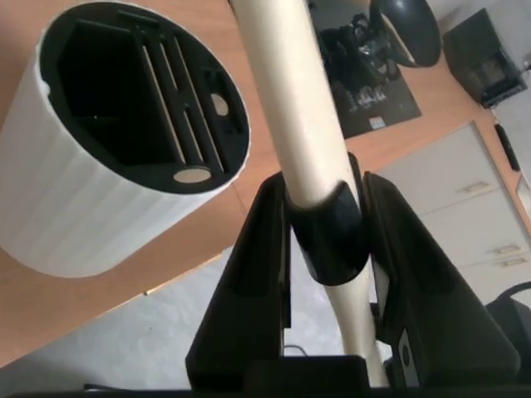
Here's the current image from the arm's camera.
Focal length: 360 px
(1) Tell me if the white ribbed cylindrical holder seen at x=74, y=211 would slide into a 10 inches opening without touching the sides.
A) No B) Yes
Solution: B
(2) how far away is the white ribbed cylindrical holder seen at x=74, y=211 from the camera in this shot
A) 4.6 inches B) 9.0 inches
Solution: B
